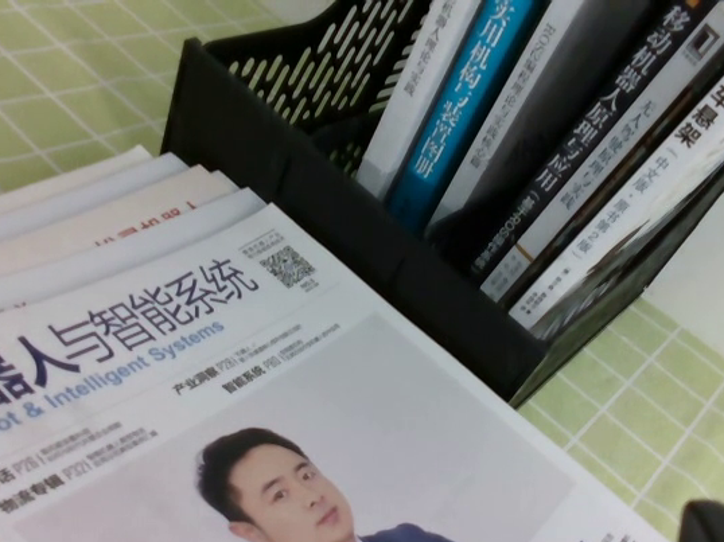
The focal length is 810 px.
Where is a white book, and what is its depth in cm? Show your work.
Position in the image: (447, 23)
Endpoints: (397, 84), (433, 101)
Span in pixels = sqrt((433 - 397)**2 + (101 - 84)**2) = 40 px
True span ~ 2.0 cm
Depth = focal length * true span / span in pixels = 810 * 2.0 / 40 = 40.5 cm
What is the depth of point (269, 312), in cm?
36.8
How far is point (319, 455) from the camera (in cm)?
32.6
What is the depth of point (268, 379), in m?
0.343
